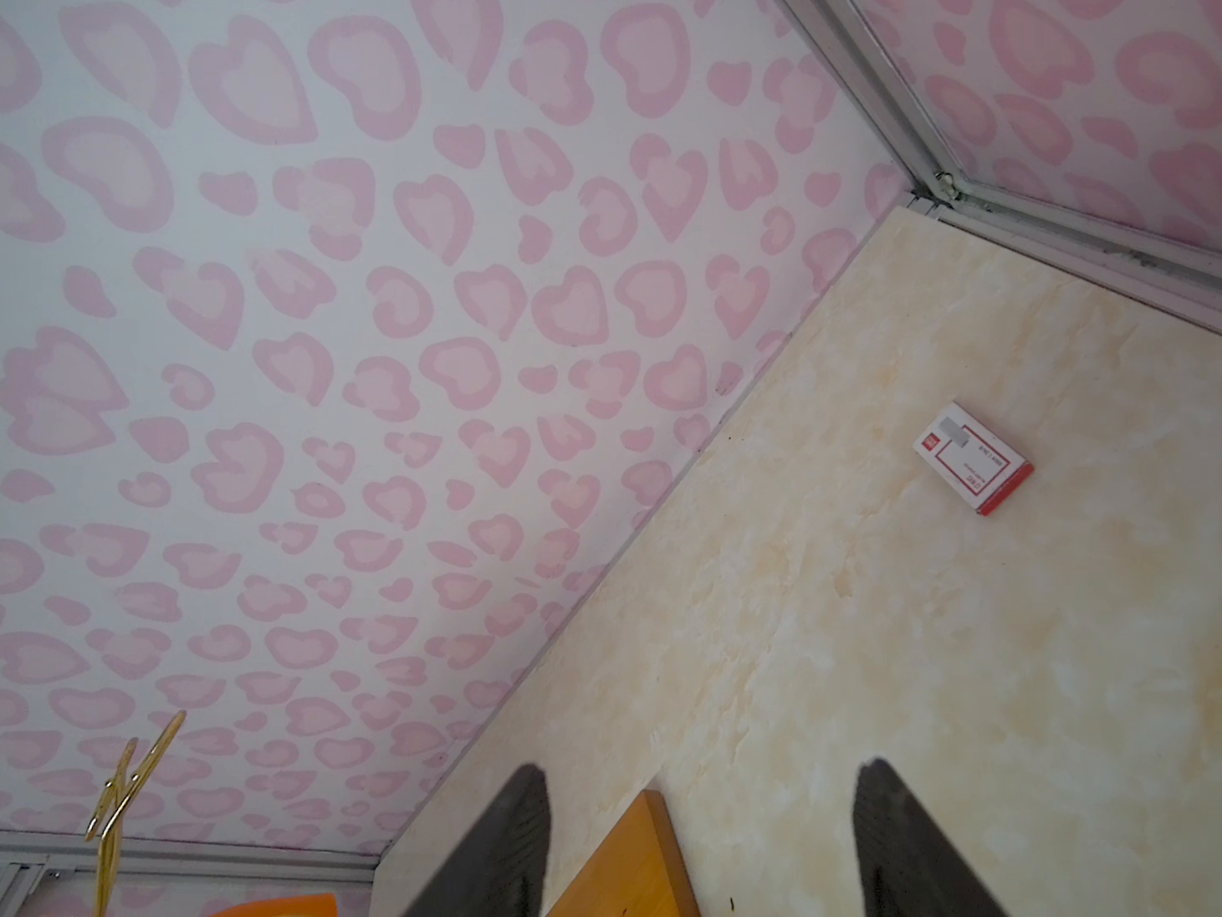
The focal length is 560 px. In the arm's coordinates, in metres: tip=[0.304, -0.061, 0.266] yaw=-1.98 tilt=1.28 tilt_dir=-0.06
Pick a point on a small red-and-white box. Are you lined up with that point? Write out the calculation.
Small red-and-white box: at (969, 456)
Spot straight below the gripper: (1174, 886)
Offset right in the picture: about -0.015 m
Offset up in the picture: about 0.213 m
Picture right, in the arm's axes = (cos(yaw), sin(yaw)) = (cos(-1.98), sin(-1.98)) = (-0.398, -0.917)
Picture up, in the arm's axes = (-sin(yaw), cos(yaw)) = (0.917, -0.398)
Move = offset right * picture right + offset up * picture up = -0.015 * (-0.398, -0.917) + 0.213 * (0.917, -0.398) = (0.201, -0.071) m
Goal = tip + move = (0.304, -0.061) + (0.201, -0.071) = (0.505, -0.132) m
Length of the move = sqrt(0.201^2 + (-0.071)^2) = 0.213 m
Lined up (within 0.02 m)? 0.213 >= 0.02, so no
